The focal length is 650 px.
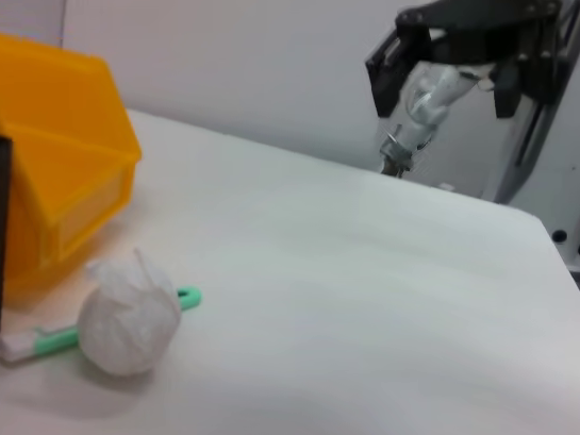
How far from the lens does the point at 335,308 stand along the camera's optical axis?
45.3 centimetres

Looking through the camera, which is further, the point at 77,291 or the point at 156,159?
the point at 156,159

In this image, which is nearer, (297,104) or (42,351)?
(42,351)

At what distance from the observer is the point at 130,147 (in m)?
0.469

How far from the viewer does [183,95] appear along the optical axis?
805mm

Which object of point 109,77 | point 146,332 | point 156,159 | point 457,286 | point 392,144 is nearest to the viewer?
point 146,332

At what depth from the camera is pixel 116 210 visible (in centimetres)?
45.1

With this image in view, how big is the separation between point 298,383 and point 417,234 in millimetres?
285

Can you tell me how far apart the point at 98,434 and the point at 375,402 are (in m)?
0.152

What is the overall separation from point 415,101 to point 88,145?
1691 millimetres

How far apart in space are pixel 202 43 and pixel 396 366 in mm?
511

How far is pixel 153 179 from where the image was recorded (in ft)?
1.972

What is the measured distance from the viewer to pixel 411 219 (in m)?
0.648

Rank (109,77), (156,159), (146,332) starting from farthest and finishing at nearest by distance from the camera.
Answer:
(156,159) > (109,77) > (146,332)

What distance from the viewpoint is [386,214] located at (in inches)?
25.56

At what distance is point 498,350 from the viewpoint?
449 millimetres

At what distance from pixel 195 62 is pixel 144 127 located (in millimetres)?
110

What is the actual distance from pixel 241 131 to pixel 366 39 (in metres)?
0.187

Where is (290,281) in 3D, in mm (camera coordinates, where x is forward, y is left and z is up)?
(476, 0, -47)

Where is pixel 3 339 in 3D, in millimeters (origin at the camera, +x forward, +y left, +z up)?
(328, 144, -62)

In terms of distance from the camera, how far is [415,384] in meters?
0.390

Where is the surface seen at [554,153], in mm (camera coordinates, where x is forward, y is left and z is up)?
(1920, -775, 187)

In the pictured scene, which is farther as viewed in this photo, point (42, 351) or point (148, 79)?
point (148, 79)
